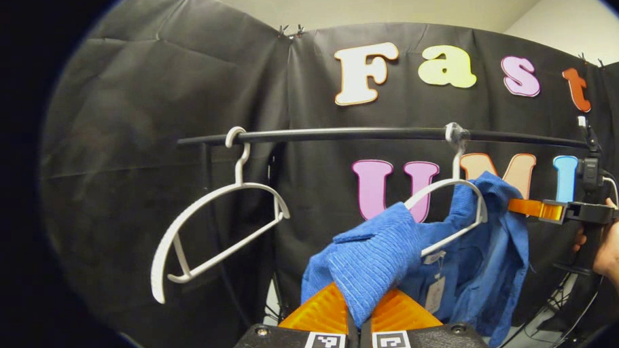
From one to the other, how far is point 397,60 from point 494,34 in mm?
515

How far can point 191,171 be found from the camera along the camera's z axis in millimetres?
573

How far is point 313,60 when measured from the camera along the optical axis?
86.5cm

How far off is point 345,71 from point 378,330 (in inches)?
36.25

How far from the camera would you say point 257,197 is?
0.82 meters

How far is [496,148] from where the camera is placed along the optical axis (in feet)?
1.78

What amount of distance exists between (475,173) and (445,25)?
0.76 m

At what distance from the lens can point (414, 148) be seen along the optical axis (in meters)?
0.68

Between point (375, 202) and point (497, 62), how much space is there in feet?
2.71

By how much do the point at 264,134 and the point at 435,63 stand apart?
76.1 centimetres

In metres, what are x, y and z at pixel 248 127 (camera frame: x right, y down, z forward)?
(-0.235, -0.193, 0.778)

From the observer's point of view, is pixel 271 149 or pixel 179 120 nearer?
pixel 179 120

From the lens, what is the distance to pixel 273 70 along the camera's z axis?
2.897 ft

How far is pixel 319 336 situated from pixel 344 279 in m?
0.05

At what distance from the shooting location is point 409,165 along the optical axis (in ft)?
2.20

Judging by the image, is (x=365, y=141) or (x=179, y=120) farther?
(x=365, y=141)

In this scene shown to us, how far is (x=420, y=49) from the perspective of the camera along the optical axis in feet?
2.15

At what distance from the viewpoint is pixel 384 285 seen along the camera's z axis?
0.10 metres

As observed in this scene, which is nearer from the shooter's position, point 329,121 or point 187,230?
point 187,230

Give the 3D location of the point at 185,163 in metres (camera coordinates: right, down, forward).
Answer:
(-0.361, -0.033, 0.552)

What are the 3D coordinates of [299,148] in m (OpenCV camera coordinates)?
(-0.043, -0.114, 0.860)
